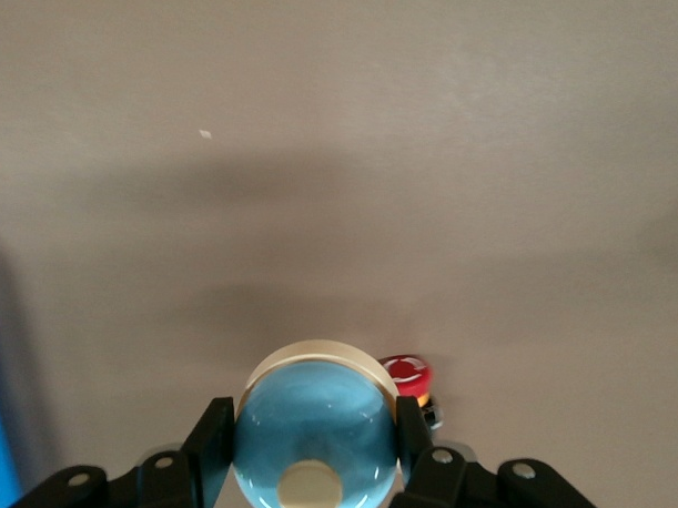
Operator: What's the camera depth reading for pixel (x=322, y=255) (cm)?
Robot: roughly 29 centimeters
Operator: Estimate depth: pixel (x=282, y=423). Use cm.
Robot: roughly 14 centimeters
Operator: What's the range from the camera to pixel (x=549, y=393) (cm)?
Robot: roughly 31 centimeters
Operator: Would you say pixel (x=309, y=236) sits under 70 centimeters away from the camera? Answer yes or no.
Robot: yes
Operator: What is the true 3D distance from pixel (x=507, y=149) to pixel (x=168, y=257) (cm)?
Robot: roughly 24 centimeters
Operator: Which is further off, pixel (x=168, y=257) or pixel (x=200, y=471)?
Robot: pixel (x=168, y=257)
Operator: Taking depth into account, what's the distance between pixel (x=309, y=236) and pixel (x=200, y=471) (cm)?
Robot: roughly 19 centimeters
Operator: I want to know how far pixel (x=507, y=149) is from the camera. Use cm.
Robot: roughly 27 centimeters
